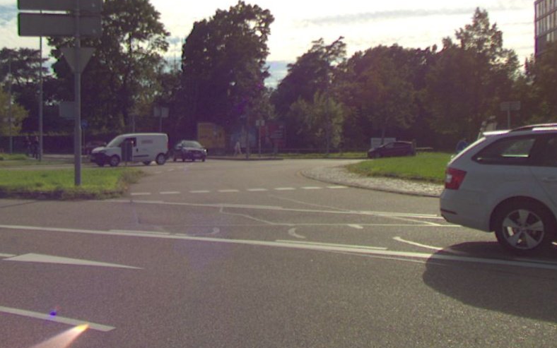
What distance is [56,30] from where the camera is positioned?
16.4m

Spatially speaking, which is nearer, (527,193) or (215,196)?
(527,193)

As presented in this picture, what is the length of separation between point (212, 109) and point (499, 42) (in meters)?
27.8

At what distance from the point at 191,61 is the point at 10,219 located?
6406cm

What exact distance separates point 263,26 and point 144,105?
16.4 m

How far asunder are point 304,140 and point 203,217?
218 ft

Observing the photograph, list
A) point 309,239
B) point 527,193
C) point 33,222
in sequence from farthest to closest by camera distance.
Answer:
point 33,222 → point 309,239 → point 527,193

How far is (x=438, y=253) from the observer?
8713 millimetres

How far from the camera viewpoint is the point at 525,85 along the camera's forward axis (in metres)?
68.2

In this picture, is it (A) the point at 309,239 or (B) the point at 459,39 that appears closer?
(A) the point at 309,239

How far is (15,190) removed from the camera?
16.3 m

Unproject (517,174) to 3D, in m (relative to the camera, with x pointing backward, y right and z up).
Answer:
(-8.36, 2.69, 0.01)

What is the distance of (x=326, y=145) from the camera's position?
263ft

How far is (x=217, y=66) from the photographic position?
73018mm

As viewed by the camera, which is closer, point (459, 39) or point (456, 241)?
point (456, 241)

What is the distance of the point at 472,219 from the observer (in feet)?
28.2

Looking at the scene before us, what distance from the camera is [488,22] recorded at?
217 ft

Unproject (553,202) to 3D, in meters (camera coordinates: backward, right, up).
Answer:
(-8.18, 3.00, -0.29)

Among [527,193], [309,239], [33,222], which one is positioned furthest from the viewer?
[33,222]

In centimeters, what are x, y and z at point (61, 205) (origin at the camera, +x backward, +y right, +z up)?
(-1502, -472, -66)

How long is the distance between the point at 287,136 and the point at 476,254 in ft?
234

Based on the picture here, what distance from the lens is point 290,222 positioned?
11.9 meters

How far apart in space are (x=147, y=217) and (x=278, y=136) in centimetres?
6683
